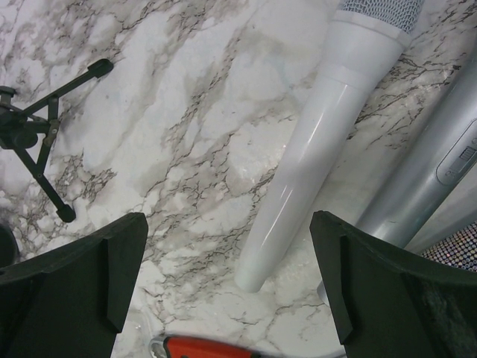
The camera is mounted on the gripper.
1. Which way would a fan aimed from the white microphone at (328, 127) at the silver microphone at (432, 163) push the air, left or right as seen by the camera?
right
2. Suppose the image is rotated so its right edge becomes the top edge. Would the white microphone at (328, 127) be below or above the silver microphone at (432, 163)?
below
